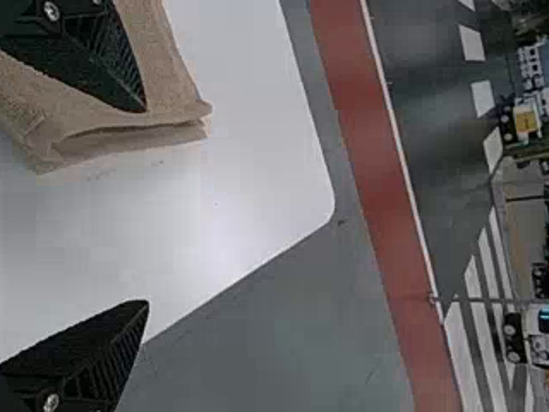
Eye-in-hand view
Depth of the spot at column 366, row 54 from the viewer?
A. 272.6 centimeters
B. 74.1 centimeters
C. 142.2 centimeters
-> A. 272.6 centimeters
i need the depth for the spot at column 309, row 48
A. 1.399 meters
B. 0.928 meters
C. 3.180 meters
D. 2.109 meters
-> D. 2.109 meters
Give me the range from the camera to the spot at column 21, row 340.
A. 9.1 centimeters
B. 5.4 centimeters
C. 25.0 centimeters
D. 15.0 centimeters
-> C. 25.0 centimeters
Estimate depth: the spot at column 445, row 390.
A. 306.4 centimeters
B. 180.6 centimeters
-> A. 306.4 centimeters
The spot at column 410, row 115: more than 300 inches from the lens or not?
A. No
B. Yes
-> A. No
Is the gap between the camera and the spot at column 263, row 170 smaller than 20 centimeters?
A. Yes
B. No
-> B. No
